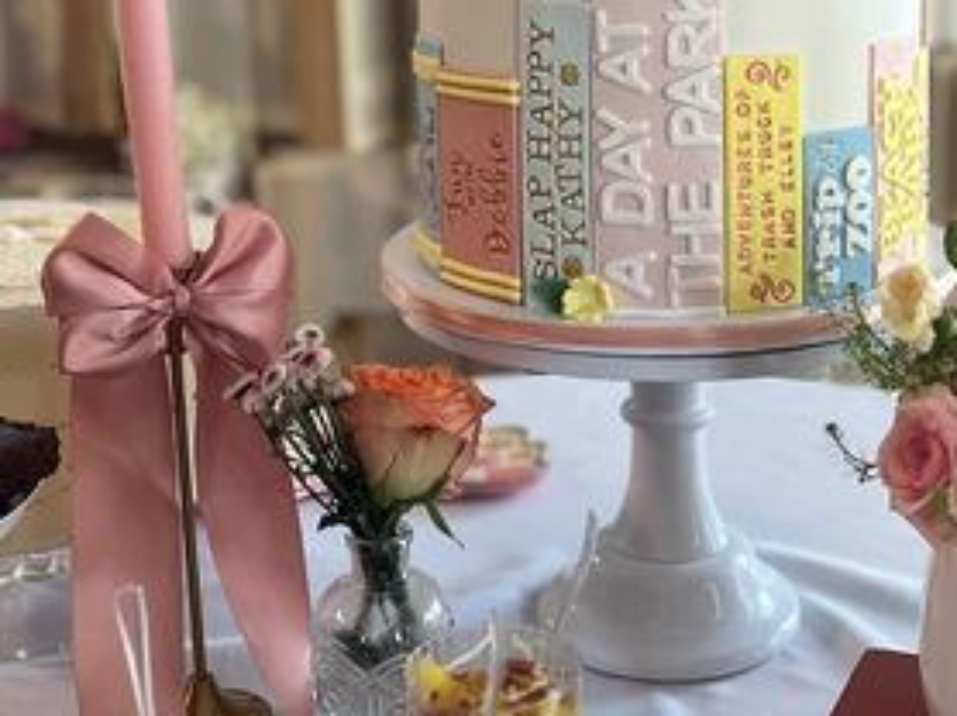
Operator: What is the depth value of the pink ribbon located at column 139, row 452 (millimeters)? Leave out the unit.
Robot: 986
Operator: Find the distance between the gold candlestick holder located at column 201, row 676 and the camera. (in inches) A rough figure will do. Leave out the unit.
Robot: 40
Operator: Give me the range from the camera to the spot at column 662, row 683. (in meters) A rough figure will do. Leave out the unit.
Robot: 1.07
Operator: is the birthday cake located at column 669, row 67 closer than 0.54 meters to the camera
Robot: No
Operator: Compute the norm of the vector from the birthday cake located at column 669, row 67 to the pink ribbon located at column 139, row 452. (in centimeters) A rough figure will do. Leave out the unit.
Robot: 25
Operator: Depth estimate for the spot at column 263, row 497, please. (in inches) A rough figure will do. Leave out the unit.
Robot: 40
